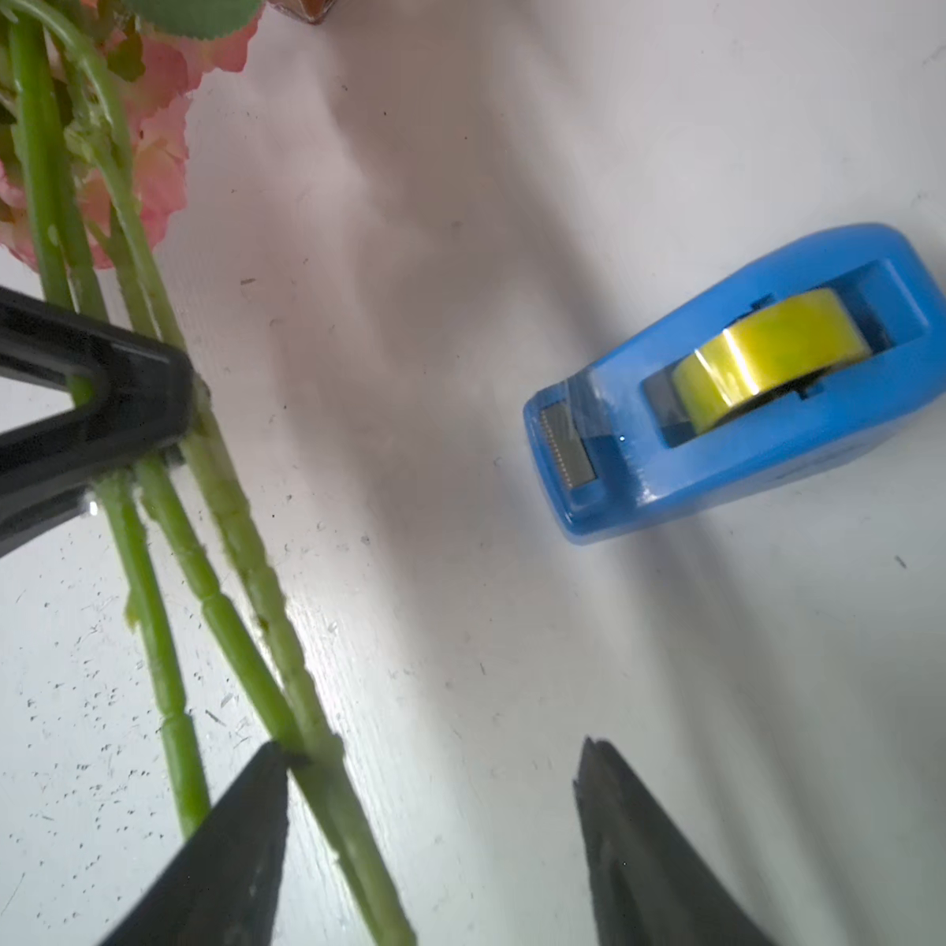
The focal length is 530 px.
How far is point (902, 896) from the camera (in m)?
0.156
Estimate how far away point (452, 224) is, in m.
0.238
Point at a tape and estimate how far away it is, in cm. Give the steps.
Position in the image: (797, 340)
Opposite edges: (748, 316), (782, 391)
Apparent size = sqrt((782 - 748)^2 + (391 - 316)^2) = 82 px
Real size: about 2.0 cm
Depth = focal length * real size / apparent size = 530 * 2.0 / 82 = 12.9 cm
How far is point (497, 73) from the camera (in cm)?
24.6
